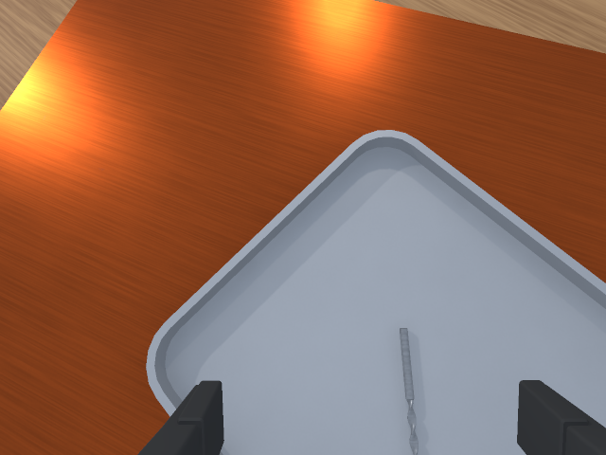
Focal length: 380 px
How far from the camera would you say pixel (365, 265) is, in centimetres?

16.8 centimetres.

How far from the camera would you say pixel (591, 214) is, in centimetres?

16.6 centimetres.

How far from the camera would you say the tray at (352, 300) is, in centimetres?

16.4 centimetres.

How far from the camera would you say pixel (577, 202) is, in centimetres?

16.8 centimetres.

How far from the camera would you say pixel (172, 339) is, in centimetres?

16.8 centimetres.

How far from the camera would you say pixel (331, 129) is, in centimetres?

19.3 centimetres.

